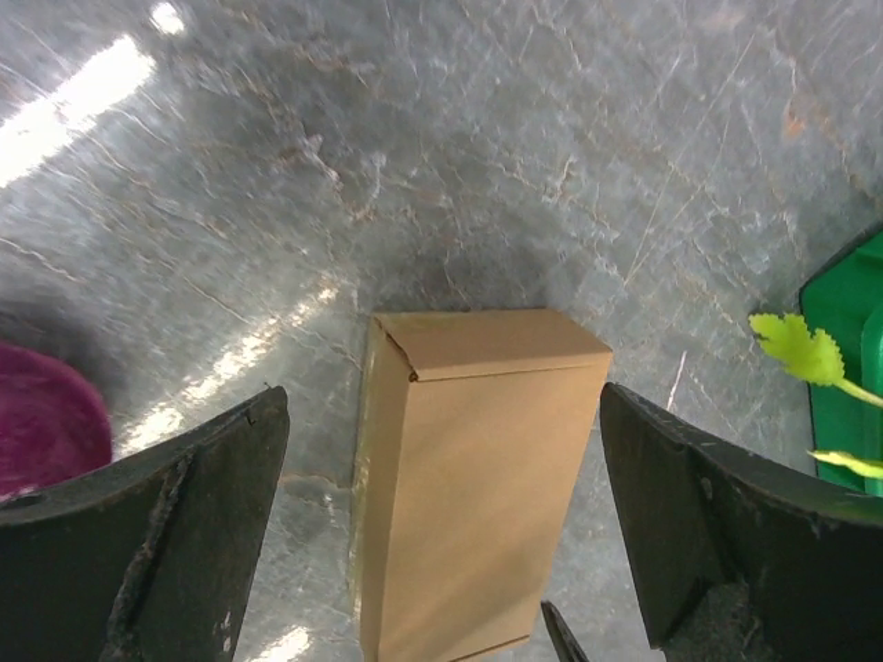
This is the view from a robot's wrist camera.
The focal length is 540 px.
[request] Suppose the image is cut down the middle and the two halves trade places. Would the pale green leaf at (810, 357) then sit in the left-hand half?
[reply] yes
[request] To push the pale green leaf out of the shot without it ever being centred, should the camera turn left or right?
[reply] left
